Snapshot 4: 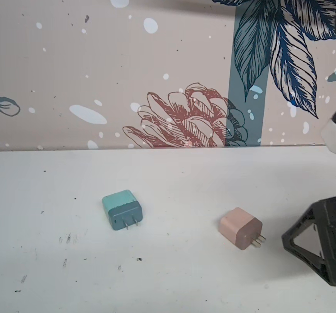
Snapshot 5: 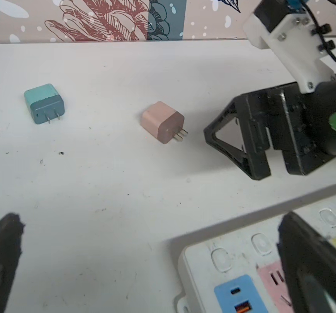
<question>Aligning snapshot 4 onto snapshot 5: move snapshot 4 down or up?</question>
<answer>up</answer>
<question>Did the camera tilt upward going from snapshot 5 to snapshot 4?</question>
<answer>yes</answer>
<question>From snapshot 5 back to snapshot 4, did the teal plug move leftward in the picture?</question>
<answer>no</answer>
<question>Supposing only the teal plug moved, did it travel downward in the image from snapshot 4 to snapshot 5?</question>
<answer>no</answer>
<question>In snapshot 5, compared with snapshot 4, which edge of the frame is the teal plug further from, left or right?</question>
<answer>right</answer>
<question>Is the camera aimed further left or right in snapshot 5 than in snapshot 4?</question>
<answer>right</answer>
